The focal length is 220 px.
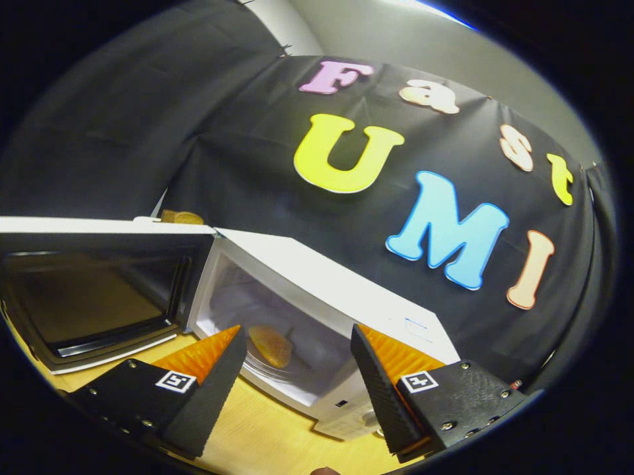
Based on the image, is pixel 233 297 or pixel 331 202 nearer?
pixel 233 297

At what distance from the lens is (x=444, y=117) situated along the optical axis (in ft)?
1.86

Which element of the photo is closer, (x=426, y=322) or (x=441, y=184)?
(x=426, y=322)

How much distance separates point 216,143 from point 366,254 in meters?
0.78

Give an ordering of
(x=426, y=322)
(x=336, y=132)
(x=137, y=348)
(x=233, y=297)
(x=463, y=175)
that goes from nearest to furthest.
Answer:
(x=137, y=348), (x=426, y=322), (x=233, y=297), (x=463, y=175), (x=336, y=132)

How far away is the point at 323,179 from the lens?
659mm

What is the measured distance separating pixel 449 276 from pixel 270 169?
0.71 meters

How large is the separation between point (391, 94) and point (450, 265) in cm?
75.8

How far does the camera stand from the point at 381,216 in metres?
0.62

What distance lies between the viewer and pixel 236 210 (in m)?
0.72

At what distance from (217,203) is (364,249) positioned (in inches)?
21.73

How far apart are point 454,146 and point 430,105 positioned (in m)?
0.23

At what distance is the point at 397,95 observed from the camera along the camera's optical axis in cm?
62.5

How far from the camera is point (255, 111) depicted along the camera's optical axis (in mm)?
736

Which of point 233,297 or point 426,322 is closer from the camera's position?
point 426,322

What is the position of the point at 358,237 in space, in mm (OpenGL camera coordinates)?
(126, -1, -634)

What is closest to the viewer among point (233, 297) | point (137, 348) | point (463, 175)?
point (137, 348)

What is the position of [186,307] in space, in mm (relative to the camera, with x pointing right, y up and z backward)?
(-230, -143, -305)

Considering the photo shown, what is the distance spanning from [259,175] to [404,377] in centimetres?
75.8

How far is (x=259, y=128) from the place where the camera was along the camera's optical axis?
2.368 ft

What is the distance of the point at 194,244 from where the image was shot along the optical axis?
266 millimetres

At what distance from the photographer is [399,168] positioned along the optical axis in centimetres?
61.2

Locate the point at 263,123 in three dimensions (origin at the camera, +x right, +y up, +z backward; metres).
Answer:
(-0.204, 0.531, -0.722)
